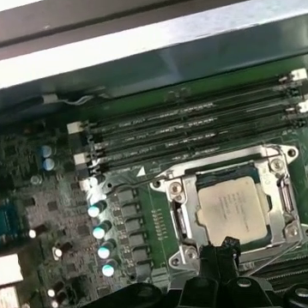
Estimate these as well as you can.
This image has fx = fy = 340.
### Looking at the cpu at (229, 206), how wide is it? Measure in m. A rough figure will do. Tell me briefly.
That'd be about 0.05 m.

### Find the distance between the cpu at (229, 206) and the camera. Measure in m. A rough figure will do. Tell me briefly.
About 0.23 m from the camera.

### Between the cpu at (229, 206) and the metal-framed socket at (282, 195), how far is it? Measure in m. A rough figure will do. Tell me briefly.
I'd say 0.04 m.

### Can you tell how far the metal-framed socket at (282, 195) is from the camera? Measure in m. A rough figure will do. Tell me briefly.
I'd say 0.23 m.

